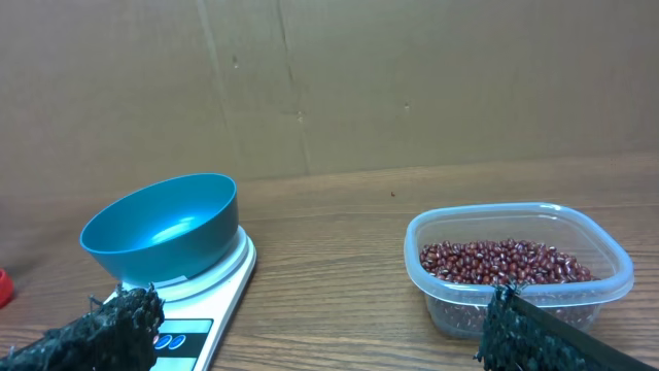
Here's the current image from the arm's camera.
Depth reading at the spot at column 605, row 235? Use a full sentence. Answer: From the look of it, the spot at column 605, row 235 is 26.5 cm from the camera.
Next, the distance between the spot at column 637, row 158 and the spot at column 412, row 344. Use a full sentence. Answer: The distance from the spot at column 637, row 158 to the spot at column 412, row 344 is 49.8 cm.
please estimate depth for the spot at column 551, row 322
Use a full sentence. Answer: The distance between the lens and the spot at column 551, row 322 is 7.2 cm.
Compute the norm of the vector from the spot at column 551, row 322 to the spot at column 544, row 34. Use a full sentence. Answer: A string stretched from the spot at column 551, row 322 to the spot at column 544, row 34 would measure 56.2 cm.
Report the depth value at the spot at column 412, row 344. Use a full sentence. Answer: The photo places the spot at column 412, row 344 at a depth of 28.6 cm.
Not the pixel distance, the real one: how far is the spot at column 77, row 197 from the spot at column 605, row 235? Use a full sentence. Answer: Measured in 3D, the distance from the spot at column 77, row 197 to the spot at column 605, row 235 is 92.4 cm.
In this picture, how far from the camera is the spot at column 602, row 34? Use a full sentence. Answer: The z-distance from the camera to the spot at column 602, row 34 is 48.0 cm.
